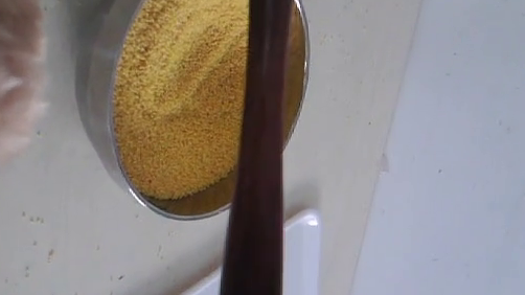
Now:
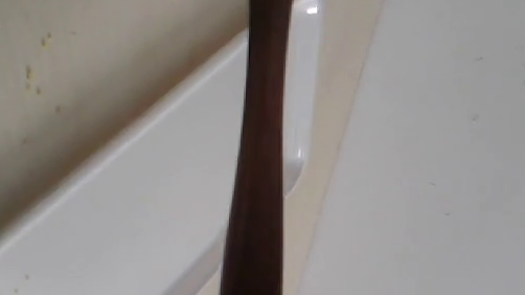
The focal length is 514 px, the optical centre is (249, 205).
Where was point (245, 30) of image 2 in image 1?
hidden
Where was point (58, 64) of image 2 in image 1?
[173, 245]
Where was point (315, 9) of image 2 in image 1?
[316, 222]
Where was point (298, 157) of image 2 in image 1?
out of view
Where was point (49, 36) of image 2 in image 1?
[172, 231]
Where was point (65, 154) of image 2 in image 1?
[165, 293]
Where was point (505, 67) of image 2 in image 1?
[452, 266]
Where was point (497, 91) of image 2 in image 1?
[449, 282]
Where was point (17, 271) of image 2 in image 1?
out of view
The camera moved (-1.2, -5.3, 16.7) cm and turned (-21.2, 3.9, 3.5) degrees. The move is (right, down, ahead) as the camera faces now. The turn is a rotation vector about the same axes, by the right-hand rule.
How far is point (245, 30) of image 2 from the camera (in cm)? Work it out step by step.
In image 1: hidden, so can't triangulate
Depth ≈ 27.4 cm
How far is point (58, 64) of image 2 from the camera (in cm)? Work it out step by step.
In image 1: (173, 245)
Lens distortion: small
With the camera's turn undone = (173, 245) rotated by (21.2, -3.9, -3.5) degrees = (129, 56)
Shift in x = 129 − 58 = 71 px
Pixels from centre = 129 − 249 = -120 px
Depth = (focal length × move right − pixels from centre × move ahead) ÷ shift = (514 × (-1.2) − (-120) × 16.7) ÷ 71 = (-616.8 − (-2004)) ÷ 71 = 1387.2 ÷ 71 = 19.5 cm
